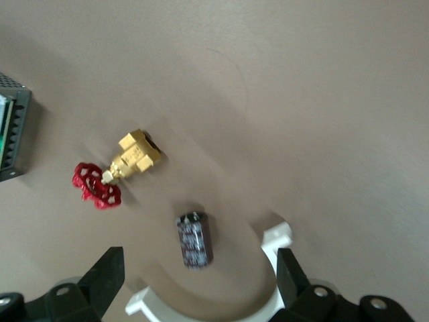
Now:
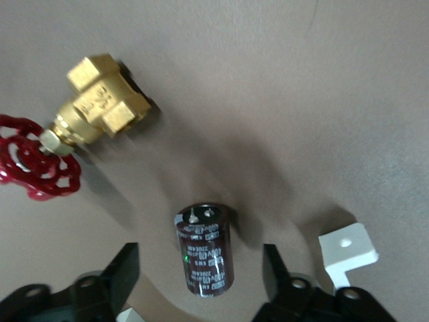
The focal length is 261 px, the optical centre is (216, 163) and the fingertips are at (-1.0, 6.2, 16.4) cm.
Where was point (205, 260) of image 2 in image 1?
[193, 245]
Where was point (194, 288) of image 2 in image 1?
[187, 264]
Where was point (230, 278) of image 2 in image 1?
[209, 256]
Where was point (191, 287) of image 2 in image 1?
[186, 264]
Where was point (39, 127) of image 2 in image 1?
[99, 168]
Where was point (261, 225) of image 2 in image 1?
[229, 224]
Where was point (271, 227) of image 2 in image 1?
[235, 225]
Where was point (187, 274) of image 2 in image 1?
[183, 255]
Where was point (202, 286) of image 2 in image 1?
[192, 262]
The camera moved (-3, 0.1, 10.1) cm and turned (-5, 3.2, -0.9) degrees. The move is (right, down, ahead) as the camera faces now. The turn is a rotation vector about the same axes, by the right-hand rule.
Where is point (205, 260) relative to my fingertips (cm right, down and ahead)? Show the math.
Match in image 1: (193, 245)
Lens distortion: small
Without the rotation = (193, 245) rotated by (5, -3.2, 0.9) degrees = (178, 221)
Parallax in y = 221 − 260 = -39 px
Pixels from centre = 221 − 163 = 58 px
Depth = (focal length × move down − pixels from centre × move ahead) / parallax = (261 × 0.1 − 58 × 10.1) / (-39) = (26.1 − 585.8) / (-39) = -559.7 / (-39) = 14.4 cm
Right of the camera = (x − centre x) × depth / focal length = (205 − 216) × 14.4 / 261 = -0.6 cm
Down from the camera = (y − centre y) × depth / focal length = (260 − 163) × 14.4 / 261 = 5.4 cm
From the fingertips = (right, down, depth) − fingertips = (-0.6, 5.4, 14.4) − (-1.0, 6.2, 16.4) = (0.4, -0.8, -2.0) cm
Would the fingertips close on that exact spot? maybe
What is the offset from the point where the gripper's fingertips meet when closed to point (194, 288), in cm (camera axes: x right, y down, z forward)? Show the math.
Match in image 1: (187, 264)
Lens distortion: small
Without the rotation = (187, 264) rotated by (5, -3.2, 0.9) degrees = (172, 239)
Parallax in y = 239 − 288 = -49 px
Pixels from centre = 239 − 163 = 76 px
Depth = (focal length × move down − pixels from centre × move ahead) / parallax = (261 × 0.1 − 76 × 10.1) / (-49) = (26.1 − 767.6) / (-49) = -741.5 / (-49) = 15.1 cm
Right of the camera = (x − centre x) × depth / focal length = (194 − 216) × 15.1 / 261 = -1.3 cm
Down from the camera = (y − centre y) × depth / focal length = (288 − 163) × 15.1 / 261 = 7.2 cm
From the fingertips = (right, down, depth) − fingertips = (-1.3, 7.2, 15.1) − (-1.0, 6.2, 16.4) = (-0.3, 1.0, -1.3) cm
Would the fingertips close on that exact spot? yes
